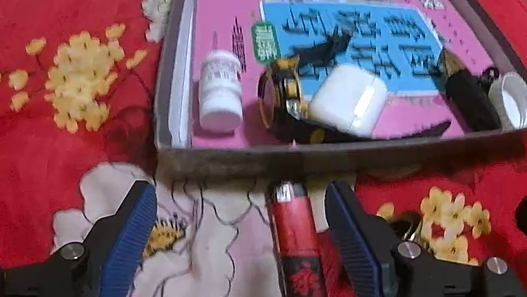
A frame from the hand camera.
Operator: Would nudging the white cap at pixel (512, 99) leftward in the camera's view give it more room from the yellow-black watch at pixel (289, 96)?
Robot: no
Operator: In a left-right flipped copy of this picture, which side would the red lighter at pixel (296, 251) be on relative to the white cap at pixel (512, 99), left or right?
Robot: right
